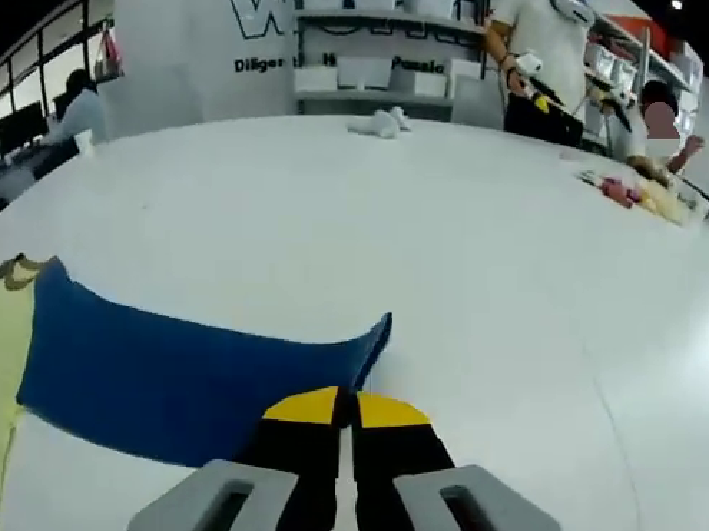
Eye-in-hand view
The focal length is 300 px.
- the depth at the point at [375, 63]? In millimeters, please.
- 1771 mm
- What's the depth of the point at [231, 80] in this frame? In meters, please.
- 2.015 m
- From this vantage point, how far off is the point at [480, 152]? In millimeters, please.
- 624 mm
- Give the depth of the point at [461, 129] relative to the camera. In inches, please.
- 31.7 in
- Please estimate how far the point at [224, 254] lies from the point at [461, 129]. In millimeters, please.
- 795 mm
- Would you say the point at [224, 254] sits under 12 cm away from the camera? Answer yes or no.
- no
